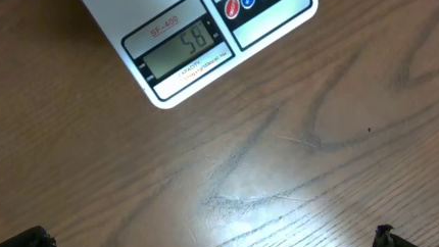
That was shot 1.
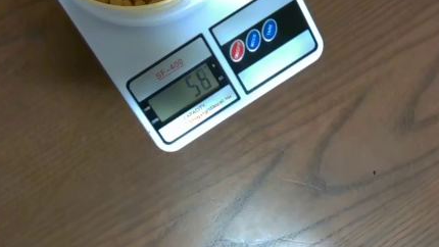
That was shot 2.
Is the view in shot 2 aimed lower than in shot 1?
no
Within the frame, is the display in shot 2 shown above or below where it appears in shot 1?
below
